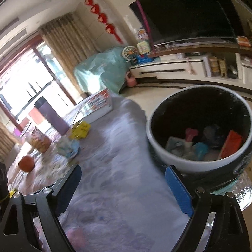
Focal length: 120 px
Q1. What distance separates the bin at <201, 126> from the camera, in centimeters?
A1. Roughly 25.5 centimeters.

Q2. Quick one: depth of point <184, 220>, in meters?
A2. I'd say 0.103 meters.

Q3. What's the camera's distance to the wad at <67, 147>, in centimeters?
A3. Estimated at 28.1 centimeters.

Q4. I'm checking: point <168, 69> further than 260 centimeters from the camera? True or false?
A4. False.

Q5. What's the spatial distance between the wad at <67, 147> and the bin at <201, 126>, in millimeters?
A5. 343 millimeters or so.

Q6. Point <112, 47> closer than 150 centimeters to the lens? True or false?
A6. False.

